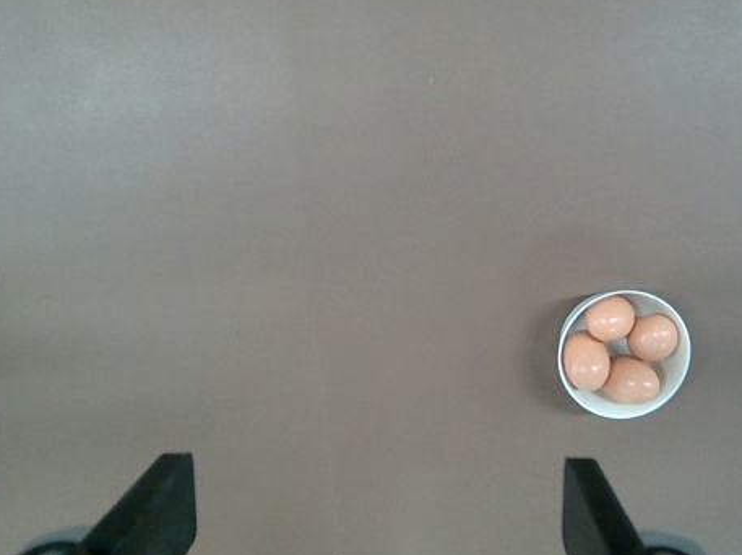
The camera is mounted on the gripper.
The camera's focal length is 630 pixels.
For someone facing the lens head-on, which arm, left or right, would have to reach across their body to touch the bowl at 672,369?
right

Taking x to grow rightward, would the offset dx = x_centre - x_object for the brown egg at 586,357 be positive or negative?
negative

